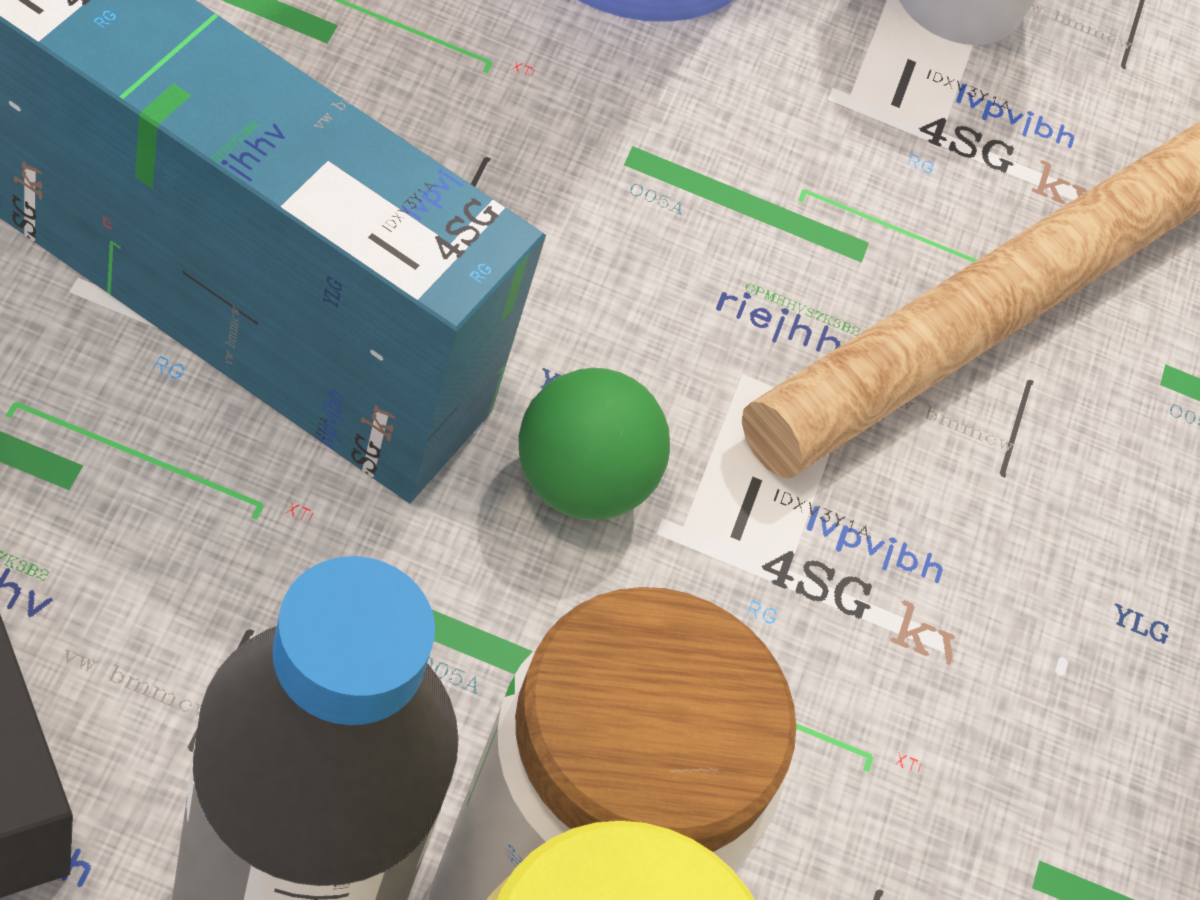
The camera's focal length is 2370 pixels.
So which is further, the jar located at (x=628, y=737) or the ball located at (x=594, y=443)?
ball
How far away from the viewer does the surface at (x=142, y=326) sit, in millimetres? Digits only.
672
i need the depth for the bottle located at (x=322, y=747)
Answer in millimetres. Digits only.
464
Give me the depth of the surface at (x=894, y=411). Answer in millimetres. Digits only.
711
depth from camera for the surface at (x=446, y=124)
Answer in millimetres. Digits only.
734
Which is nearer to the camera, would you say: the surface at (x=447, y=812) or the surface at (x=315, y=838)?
surface at (x=315, y=838)
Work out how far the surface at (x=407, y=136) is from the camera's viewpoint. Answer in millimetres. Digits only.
728
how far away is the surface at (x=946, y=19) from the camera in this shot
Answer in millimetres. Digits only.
789
